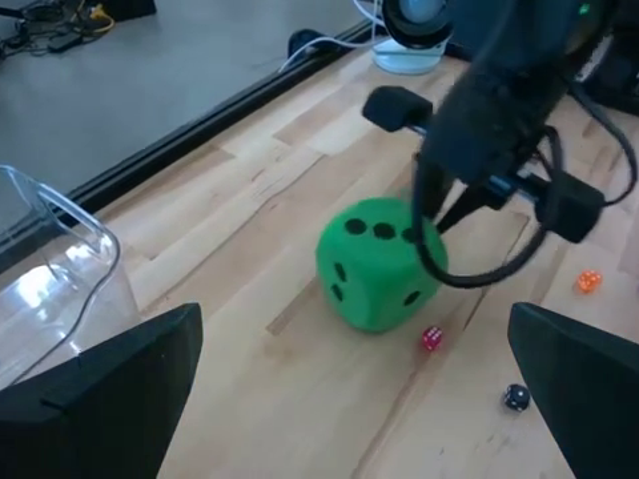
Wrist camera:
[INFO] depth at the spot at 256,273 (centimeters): 39.1
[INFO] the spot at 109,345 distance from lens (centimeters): 7.9
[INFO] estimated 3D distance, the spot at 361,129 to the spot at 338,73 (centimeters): 14.4
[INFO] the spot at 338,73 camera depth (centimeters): 63.9
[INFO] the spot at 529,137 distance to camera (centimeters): 26.2
